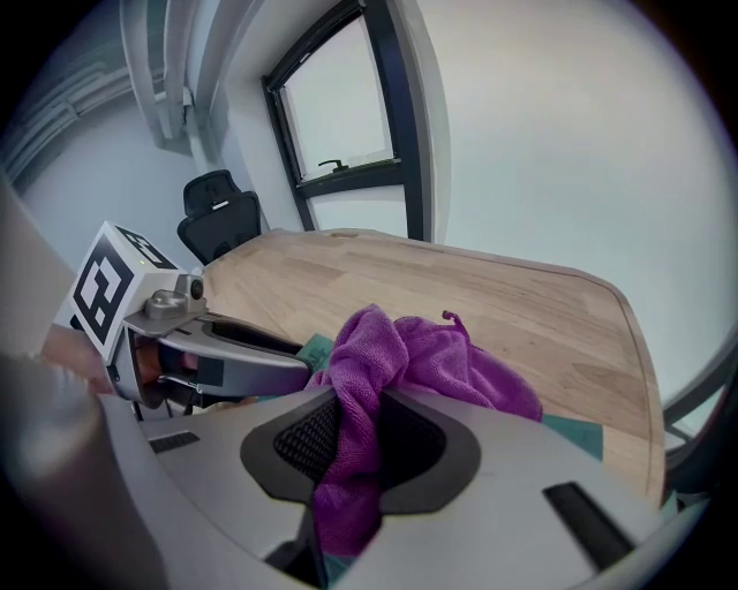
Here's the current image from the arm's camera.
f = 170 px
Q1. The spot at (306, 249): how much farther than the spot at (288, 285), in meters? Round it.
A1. about 0.15 m

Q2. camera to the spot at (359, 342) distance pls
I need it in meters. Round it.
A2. about 0.10 m

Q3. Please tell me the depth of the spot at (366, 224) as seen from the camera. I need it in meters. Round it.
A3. about 0.90 m

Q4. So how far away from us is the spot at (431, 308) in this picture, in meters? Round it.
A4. about 0.21 m

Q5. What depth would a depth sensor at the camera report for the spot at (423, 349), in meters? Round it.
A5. about 0.11 m

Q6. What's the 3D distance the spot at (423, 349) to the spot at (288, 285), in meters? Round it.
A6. about 0.31 m

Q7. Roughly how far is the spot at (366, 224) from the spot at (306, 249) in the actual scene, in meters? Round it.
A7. about 0.52 m

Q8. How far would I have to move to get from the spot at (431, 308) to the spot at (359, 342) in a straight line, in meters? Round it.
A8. about 0.14 m

